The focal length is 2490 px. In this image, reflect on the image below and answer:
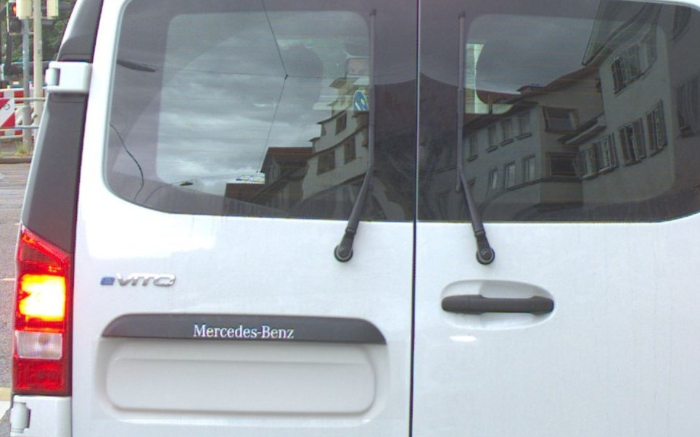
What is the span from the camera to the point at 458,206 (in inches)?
215

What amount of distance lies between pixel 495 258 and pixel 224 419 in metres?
0.69

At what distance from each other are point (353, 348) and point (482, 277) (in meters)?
0.32

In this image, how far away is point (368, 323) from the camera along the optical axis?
5.46 m

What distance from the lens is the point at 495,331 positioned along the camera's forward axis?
539 cm

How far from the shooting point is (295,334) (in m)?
5.46

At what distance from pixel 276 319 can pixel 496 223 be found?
20.7 inches

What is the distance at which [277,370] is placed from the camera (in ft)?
18.0

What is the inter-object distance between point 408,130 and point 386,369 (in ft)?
1.75

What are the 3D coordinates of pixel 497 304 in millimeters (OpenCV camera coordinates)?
(323, 188, 5432)

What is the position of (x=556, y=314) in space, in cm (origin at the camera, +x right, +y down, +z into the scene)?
(45, 21, 545)

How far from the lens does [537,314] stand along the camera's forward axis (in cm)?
546

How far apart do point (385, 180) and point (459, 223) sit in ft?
0.63

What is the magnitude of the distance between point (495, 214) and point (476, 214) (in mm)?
43

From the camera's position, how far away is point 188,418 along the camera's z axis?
547 centimetres

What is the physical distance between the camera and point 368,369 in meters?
5.50

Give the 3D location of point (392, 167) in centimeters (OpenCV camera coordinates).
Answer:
(9, -11, 550)

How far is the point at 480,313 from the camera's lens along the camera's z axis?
17.8ft
